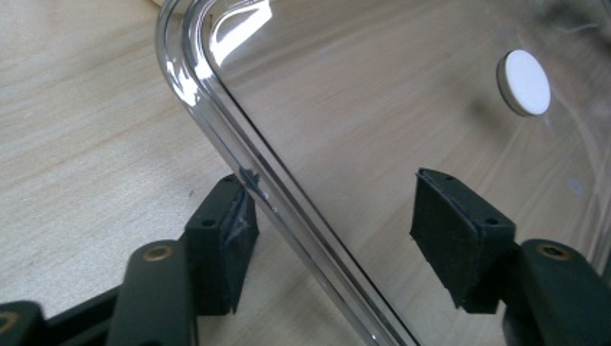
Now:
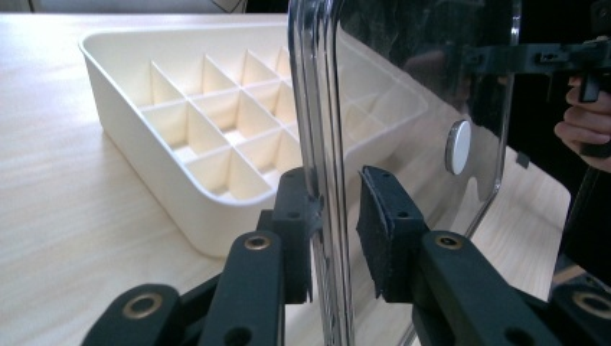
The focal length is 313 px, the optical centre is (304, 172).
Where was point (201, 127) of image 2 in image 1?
out of view
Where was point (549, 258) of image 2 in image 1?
out of view
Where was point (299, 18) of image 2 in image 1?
moved
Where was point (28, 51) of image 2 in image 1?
out of view
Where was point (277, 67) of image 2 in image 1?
out of view
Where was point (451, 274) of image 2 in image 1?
on the gripper
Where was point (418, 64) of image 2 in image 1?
out of view
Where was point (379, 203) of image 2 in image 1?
on the gripper
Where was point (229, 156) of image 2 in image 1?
out of view
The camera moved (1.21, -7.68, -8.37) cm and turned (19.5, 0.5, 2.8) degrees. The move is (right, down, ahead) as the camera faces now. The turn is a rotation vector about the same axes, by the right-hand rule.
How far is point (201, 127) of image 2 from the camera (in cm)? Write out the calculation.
Match in image 1: out of view, so can't triangulate
Depth ≈ 26.9 cm
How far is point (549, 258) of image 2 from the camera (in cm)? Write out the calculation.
Match in image 1: out of view, so can't triangulate
Depth ≈ 36.5 cm
